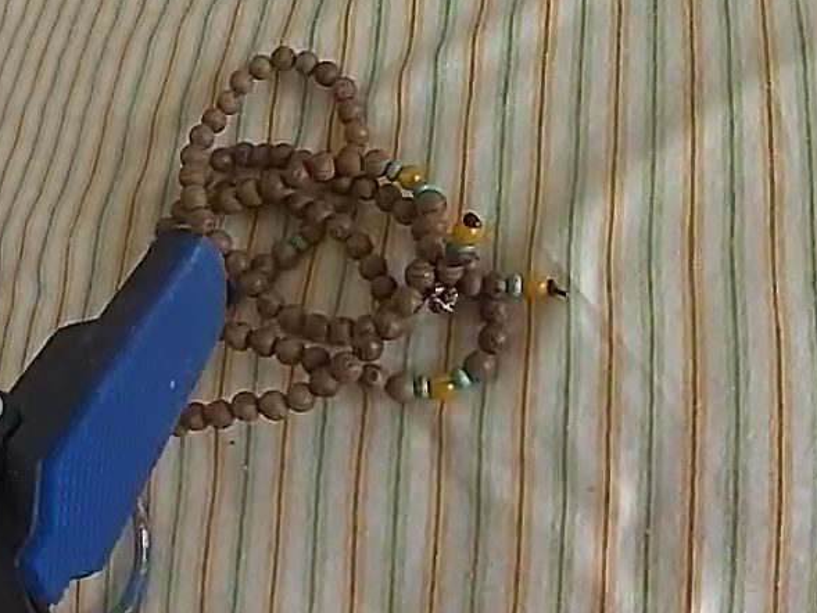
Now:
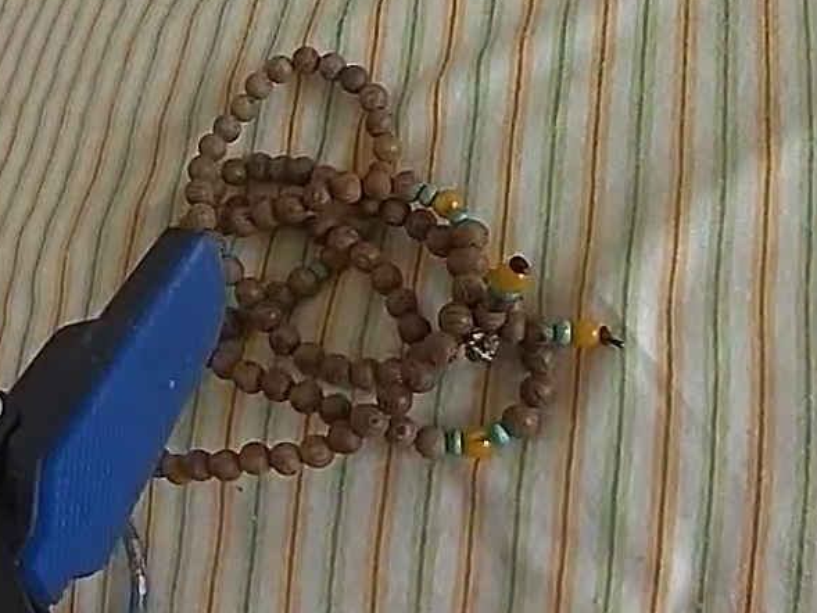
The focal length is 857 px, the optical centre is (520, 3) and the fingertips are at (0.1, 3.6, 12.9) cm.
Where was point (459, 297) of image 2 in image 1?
[423, 255]
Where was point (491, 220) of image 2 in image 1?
[450, 190]
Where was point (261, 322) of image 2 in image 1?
[248, 289]
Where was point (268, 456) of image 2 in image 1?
[257, 404]
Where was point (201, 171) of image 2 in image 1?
[192, 158]
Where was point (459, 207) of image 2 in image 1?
[422, 180]
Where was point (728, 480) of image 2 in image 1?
[667, 414]
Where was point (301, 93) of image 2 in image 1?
[280, 87]
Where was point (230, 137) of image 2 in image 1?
[218, 128]
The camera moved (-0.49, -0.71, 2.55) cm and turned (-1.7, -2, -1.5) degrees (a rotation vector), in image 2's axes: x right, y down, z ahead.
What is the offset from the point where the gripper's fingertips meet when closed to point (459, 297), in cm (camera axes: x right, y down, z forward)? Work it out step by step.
In image 1: (423, 255)
Lens distortion: small
Without the rotation = (423, 255) rotated by (1.7, 2, 1.5) degrees = (448, 225)
Disparity in y = 225 - 297 = -72 px
Pixels from centre = 225 - 3 = 222 px
Depth = (focal length × move down - pixels from centre × move ahead) / disparity = (857 × (-0.71) - 222 × 2.55) / (-72) = (-608.47 - 566.1) / (-72) = -1174.57 / (-72) = 16.3 cm
Right of the camera ≈ -1.2 cm
Down from the camera ≈ 5.8 cm
From the fingertips = (right, down, depth) - fingertips = (-1.2, 5.8, 16.3) - (0.1, 3.6, 12.9) = (-1.3, 2.2, 3.4) cm
Between the fingers? no
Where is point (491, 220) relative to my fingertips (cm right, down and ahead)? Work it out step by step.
In image 1: (450, 190)
Lens distortion: small
Without the rotation = (450, 190) rotated by (1.7, 2, 1.5) degrees = (476, 162)
Disparity in y = 162 - 220 = -58 px
Pixels from centre = 162 - 3 = 159 px
Depth = (focal length × move down - pixels from centre × move ahead) / disparity = (857 × (-0.71) - 159 × 2.55) / (-58) = (-608.47 - 405.45) / (-58) = -1013.92 / (-58) = 17.5 cm
Right of the camera = (x - centre x) × depth / focal length = (491 - 520) × 17.5 / 857 = -0.6 cm
Down from the camera = (y - centre y) × depth / focal length = (220 - 3) × 17.5 / 857 = 4.4 cm
From the fingertips = (right, down, depth) - fingertips = (-0.6, 4.4, 17.5) - (0.1, 3.6, 12.9) = (-0.7, 0.8, 4.6) cm
Between the fingers? no
